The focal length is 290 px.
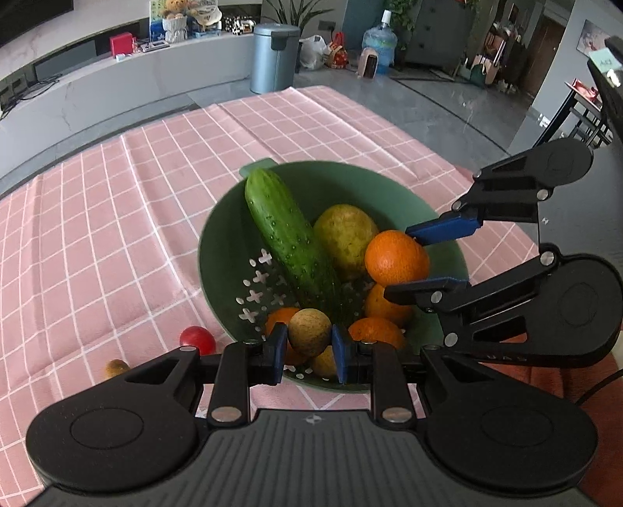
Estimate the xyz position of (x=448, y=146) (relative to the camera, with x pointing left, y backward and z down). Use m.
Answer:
(-0.724, -1.341, -0.606)

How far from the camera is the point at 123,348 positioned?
0.644 feet

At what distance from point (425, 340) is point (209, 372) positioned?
6.24 inches

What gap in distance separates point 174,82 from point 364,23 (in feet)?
5.489

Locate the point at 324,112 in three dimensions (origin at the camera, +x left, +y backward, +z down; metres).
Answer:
(-0.021, -0.471, -0.264)

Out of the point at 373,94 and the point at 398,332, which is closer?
the point at 398,332

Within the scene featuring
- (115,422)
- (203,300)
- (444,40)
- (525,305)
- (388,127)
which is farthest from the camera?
(444,40)

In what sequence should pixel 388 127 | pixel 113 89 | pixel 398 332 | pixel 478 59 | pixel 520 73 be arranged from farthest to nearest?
pixel 520 73 → pixel 478 59 → pixel 113 89 → pixel 388 127 → pixel 398 332

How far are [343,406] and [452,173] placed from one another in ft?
1.305

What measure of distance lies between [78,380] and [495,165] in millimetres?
352

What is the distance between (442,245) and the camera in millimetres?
222

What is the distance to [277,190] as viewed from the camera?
0.667ft

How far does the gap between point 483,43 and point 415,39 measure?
1.984 m

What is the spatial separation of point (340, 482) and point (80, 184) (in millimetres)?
440

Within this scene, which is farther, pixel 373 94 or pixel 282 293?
pixel 373 94

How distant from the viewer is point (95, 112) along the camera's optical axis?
101.8 cm

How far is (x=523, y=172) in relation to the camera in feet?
0.420

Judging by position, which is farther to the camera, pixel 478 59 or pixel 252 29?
pixel 478 59

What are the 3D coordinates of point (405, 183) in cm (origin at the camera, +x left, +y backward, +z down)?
(-12.7, -37.4, -10.5)

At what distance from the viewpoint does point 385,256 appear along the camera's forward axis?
179mm

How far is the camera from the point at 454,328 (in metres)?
0.122

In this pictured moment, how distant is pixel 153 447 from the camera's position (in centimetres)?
3.9

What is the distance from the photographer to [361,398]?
0.207 metres
